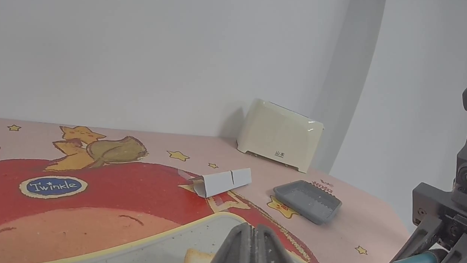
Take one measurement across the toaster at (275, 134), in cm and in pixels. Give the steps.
Real span: about 23.8 cm
Edges: (243, 122), (316, 150)
Span in pixels = sqrt((316 - 243)^2 + (150 - 122)^2) = 78 px
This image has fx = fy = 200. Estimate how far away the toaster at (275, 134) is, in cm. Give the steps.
Distance from the camera = focal length * real span / span in pixels = 200 * 23.8 / 78 = 61.0 cm
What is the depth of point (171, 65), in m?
0.395
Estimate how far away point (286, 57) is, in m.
0.814
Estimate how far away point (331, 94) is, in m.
1.446
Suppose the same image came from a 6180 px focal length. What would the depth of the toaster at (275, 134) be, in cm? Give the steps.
Distance from the camera = focal length * real span / span in pixels = 6180 * 23.8 / 78 = 1885.7 cm
